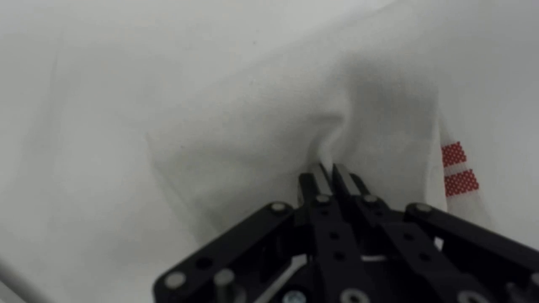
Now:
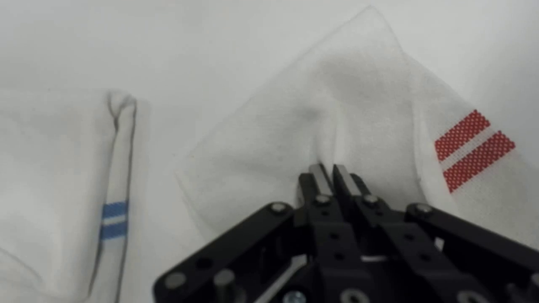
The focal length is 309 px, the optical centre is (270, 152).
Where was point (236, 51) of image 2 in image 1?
out of view
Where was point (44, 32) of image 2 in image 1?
out of view
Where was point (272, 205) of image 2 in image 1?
on the gripper
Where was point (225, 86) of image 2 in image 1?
out of view
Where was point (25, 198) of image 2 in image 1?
out of view
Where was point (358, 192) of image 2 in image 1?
on the gripper
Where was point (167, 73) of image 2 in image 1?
out of view
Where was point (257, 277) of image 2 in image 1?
on the gripper
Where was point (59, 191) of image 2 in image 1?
out of view
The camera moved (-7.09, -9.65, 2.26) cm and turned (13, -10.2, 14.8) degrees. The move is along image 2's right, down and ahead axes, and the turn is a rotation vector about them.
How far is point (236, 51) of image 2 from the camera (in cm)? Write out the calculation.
Same point in image 1: out of view, so can't triangulate
Depth ≈ 21.9 cm
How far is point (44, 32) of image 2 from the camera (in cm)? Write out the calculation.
Same point in image 1: out of view, so can't triangulate
Depth ≈ 29.0 cm
